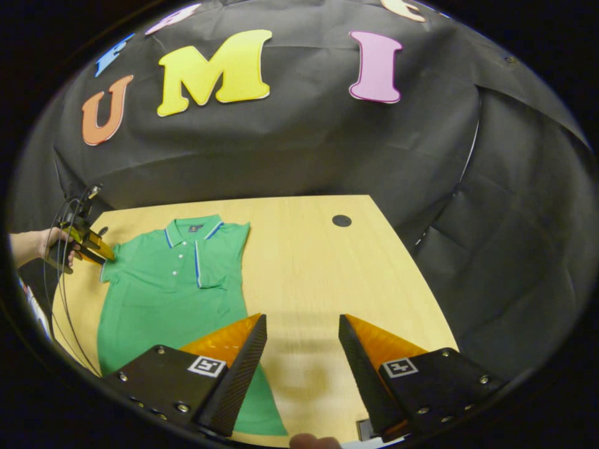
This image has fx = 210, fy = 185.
The Euclidean distance from the shirt at column 166, row 287 to the point at column 446, row 245 measures 99.2 cm.
From the look of it, the shirt at column 166, row 287 is 34.4 cm from the camera.
The distance from the point at column 392, row 260 to the point at column 331, row 95 is 51.2 cm.
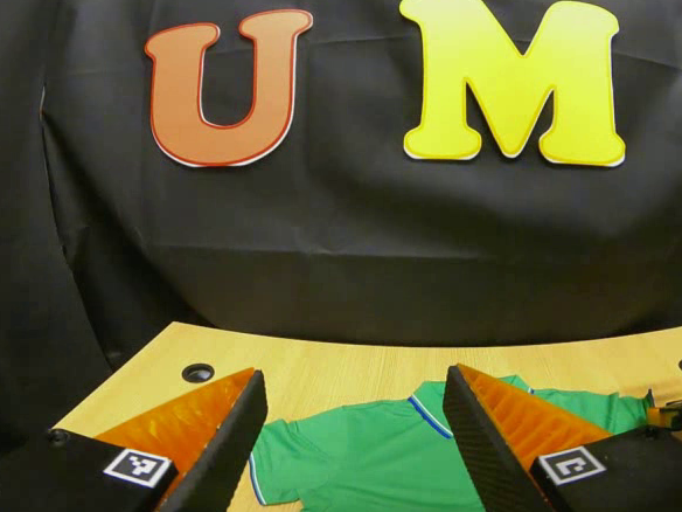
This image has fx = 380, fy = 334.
The Euclidean distance from the shirt at column 366, row 498 to the point at column 283, row 299 measures 40.0 cm.
From the look of it, the shirt at column 366, row 498 is 32.0 cm from the camera.
The distance from the point at column 564, row 277 to the point at column 343, row 295 is 36.8 cm.
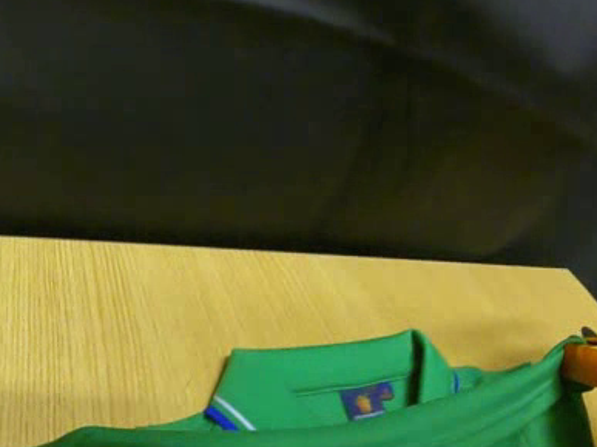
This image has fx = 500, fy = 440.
The Euclidean distance from the point at column 428, row 364 to the point at column 423, row 353 measures 0.9 cm.
From the look of it, the point at column 478, row 313 is 42.5 cm from the camera.
The distance from the point at column 457, row 415 to the point at column 360, row 329 is 9.9 cm.
